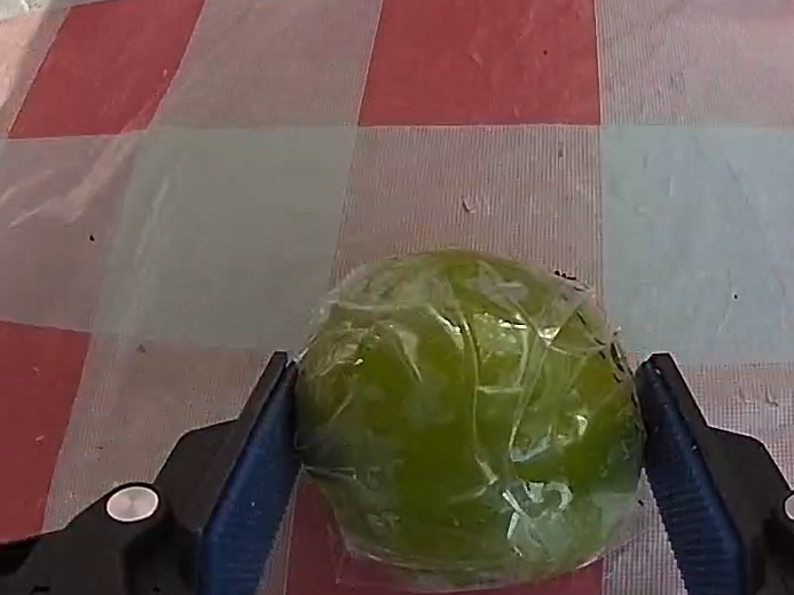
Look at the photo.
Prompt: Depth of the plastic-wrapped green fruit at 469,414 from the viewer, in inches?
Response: 3.6 inches

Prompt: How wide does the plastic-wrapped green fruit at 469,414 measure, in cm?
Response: 5.0 centimetres

